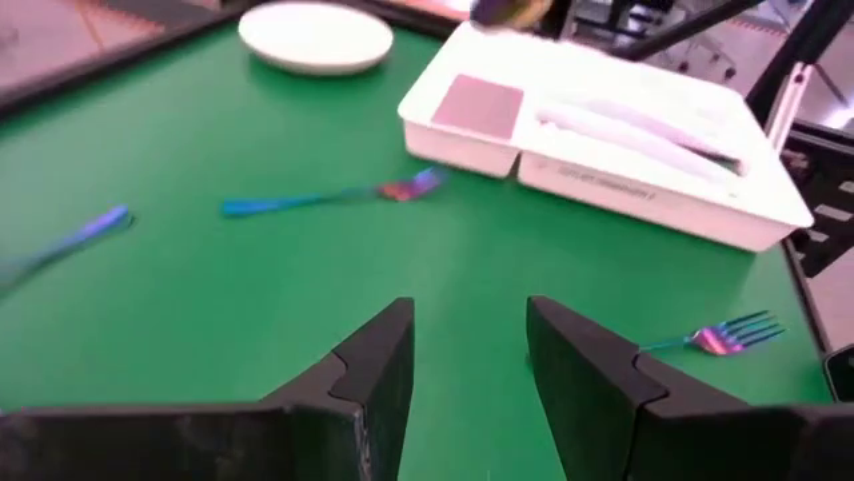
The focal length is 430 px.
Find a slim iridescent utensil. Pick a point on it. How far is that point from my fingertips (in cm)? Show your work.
Where the fingertips would meet: at (471, 321), depth: about 11.0 cm
Slim iridescent utensil: at (402, 191), depth: about 41.1 cm
Forward = object depth - fingertip depth = 41.1 - 11.0 = 30.1 cm
Right of the fingertips: about -3.7 cm
Down from the fingertips: about -7.1 cm
Total distance = sqrt(forward^2 + right^2 + down^2) = sqrt(30.1^2 + (-3.7)^2 + (-7.1)^2) = 31.1 cm
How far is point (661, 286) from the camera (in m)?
0.375
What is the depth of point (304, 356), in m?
0.282
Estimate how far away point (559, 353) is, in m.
0.082
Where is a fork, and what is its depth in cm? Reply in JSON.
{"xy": [725, 338], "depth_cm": 33.4}
